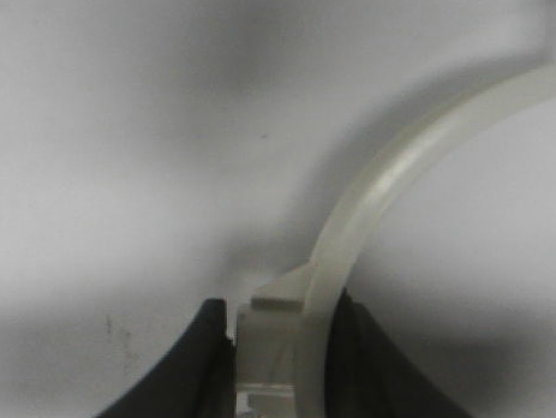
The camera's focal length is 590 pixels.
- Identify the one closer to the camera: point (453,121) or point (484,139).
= point (453,121)
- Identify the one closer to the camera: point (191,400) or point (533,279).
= point (191,400)
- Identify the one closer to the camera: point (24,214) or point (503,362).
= point (24,214)
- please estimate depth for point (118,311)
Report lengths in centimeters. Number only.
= 13.8
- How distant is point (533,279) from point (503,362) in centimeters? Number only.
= 2.3
